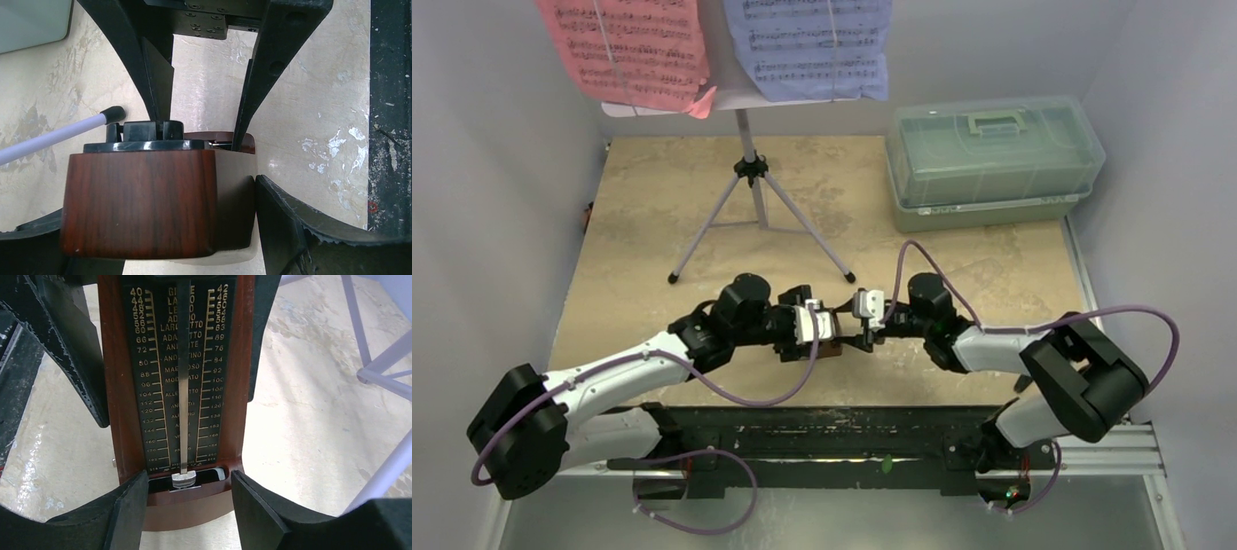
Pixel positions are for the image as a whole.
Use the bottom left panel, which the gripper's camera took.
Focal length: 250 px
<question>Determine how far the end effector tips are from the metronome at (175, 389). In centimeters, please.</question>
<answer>The fingertips are 6.5cm from the metronome at (175, 389).</answer>
